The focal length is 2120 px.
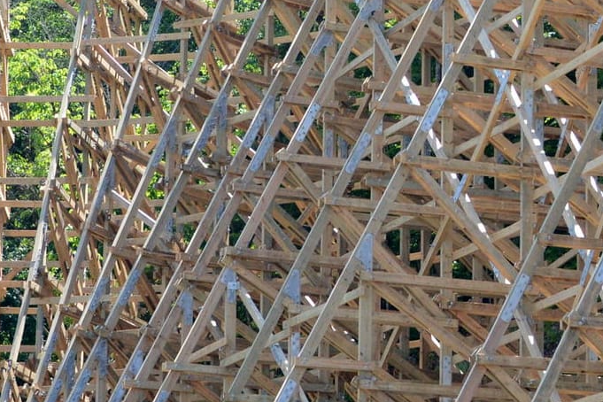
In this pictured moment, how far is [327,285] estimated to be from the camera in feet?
72.5

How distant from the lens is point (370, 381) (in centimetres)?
1779

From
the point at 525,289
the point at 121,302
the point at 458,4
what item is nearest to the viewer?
the point at 525,289

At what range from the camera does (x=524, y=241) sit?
1757 centimetres

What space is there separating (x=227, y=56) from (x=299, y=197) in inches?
242

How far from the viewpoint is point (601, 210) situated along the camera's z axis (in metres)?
16.7

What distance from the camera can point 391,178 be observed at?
18.2m

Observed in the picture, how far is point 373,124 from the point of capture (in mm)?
19285

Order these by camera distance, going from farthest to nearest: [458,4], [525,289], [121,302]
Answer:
1. [121,302]
2. [458,4]
3. [525,289]

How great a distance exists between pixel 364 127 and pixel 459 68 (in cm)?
248

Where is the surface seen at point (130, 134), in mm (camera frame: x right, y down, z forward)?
(-2347, -920, 29042)

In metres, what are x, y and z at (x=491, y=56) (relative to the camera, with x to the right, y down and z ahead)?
(1.62, -1.23, 18.16)

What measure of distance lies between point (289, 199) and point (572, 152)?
289 centimetres

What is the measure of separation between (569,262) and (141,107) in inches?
314

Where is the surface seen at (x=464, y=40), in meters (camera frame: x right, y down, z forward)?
(1.34, -1.32, 17.56)

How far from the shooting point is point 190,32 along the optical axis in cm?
2842

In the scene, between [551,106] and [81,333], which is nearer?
[551,106]

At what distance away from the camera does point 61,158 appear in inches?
1080

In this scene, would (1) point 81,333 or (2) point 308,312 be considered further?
(1) point 81,333

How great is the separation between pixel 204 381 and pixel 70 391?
95.9 inches

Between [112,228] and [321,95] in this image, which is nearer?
[321,95]

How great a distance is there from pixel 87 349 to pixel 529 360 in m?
9.30

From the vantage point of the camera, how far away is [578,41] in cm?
2105
